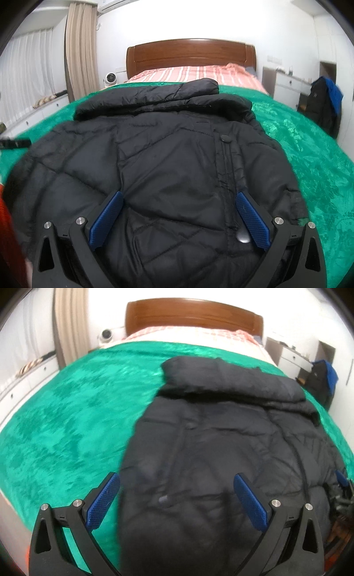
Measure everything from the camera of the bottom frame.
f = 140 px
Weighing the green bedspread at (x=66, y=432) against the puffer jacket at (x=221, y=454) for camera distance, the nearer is the puffer jacket.
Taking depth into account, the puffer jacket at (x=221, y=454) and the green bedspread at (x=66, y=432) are 0.295 m apart.
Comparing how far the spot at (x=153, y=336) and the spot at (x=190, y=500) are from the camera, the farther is the spot at (x=153, y=336).
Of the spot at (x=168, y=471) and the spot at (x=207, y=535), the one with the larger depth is the spot at (x=168, y=471).
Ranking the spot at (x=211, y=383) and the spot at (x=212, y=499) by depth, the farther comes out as the spot at (x=211, y=383).
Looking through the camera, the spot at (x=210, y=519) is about 0.107 m away.
